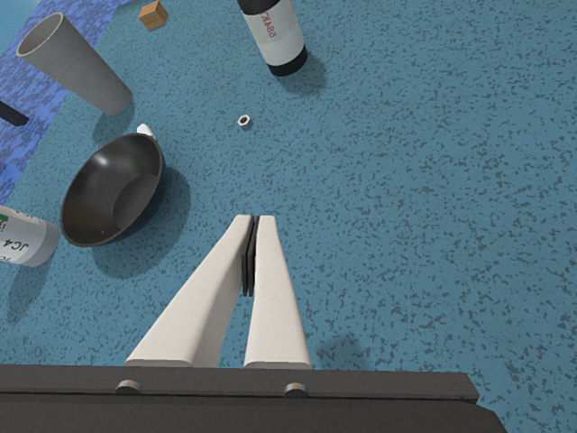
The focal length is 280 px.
> Between the cup located at <74, 63> and the nut located at <244, 122>, what's the distance? Use mm. Leave out the unit.
224
> Which lies at the greater depth: the bowl located at <114, 192> or the block located at <153, 15>?
block
> does the camera sit more than 200 millimeters from the nut located at <244, 122>
Yes or no?
yes
> What's the camera depth reading for the cup located at <74, 63>? Use mm. Leave out the unit.
335
> Does the bottle located at <276, 34> lie farther from the camera than the point at <389, 290>? Yes or no?
yes
> Let me know the depth of the point at <166, 222>. Use mm. Leave out the unit.
286
> I'm trying to tell which is farther from the camera, the point at <450, 120> or the point at <144, 23>.
point at <144, 23>
> Would you say the point at <379, 136> sits under 100 millimeters away from the camera? Yes or no?
no
